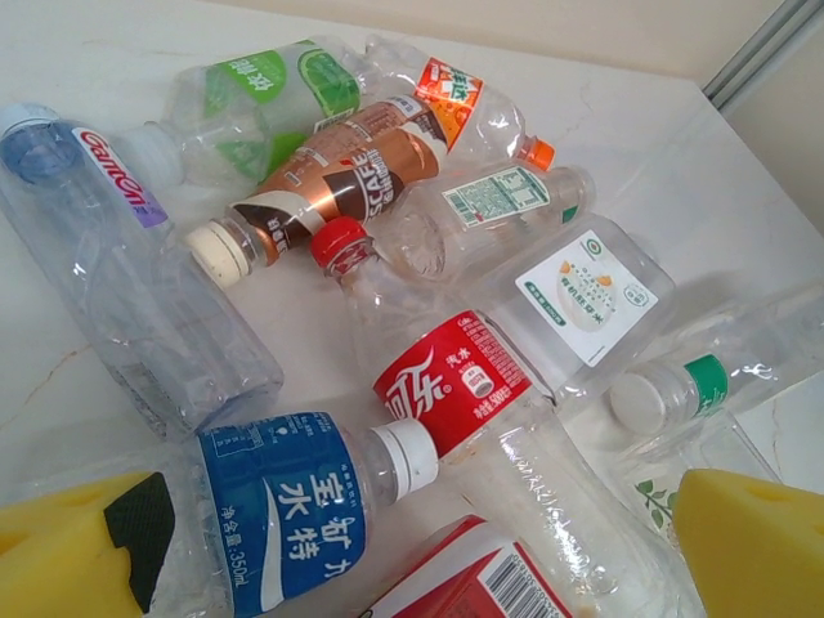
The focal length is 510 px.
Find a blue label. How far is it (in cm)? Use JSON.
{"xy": [281, 473], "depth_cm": 16.7}
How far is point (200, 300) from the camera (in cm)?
20.8
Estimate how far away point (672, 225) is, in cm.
45.5
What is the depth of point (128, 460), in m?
0.208
